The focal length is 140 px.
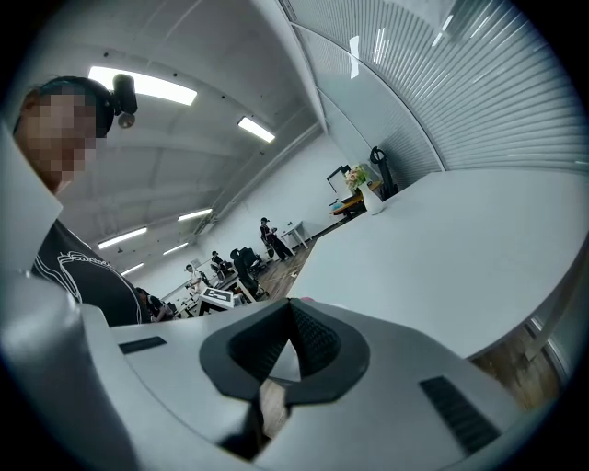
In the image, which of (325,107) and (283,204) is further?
(283,204)

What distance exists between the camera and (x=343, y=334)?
6.1cm

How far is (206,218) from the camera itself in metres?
5.201

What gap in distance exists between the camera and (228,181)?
15.587ft

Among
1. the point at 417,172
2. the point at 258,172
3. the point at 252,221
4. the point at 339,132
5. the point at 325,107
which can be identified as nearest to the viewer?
the point at 417,172

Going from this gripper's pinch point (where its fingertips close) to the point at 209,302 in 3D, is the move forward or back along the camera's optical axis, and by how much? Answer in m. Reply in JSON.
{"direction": "forward", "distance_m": 0.095}

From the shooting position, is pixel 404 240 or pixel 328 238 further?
pixel 328 238

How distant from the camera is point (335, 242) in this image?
32.38 inches

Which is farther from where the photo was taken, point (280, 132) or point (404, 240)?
point (280, 132)

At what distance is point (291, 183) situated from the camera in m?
4.457

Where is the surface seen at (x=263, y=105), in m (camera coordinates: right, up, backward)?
(-0.736, 3.115, -2.640)

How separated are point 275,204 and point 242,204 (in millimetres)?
1401

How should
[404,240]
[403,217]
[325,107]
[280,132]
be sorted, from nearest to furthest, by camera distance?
1. [404,240]
2. [403,217]
3. [325,107]
4. [280,132]

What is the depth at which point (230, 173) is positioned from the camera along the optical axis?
14.418 ft

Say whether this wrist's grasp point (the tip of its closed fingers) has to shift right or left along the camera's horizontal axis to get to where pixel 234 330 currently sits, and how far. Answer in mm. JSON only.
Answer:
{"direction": "left", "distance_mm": 25}

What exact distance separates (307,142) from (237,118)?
2213mm

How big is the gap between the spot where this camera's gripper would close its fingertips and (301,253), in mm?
4073

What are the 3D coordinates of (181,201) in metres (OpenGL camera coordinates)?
(-3.763, 1.043, -3.871)

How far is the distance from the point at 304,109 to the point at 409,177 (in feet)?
12.040

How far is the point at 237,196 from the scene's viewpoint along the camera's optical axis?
4.743 meters

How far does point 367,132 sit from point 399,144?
584 mm

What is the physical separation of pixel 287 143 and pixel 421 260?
4579 mm

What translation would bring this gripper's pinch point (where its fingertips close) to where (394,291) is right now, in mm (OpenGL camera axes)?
(234, -79, -154)

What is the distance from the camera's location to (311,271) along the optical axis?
662 millimetres

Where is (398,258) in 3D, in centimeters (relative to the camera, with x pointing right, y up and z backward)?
(29.8, -7.4, -33.6)

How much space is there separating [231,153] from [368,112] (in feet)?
12.787

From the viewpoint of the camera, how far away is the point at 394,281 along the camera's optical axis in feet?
0.927
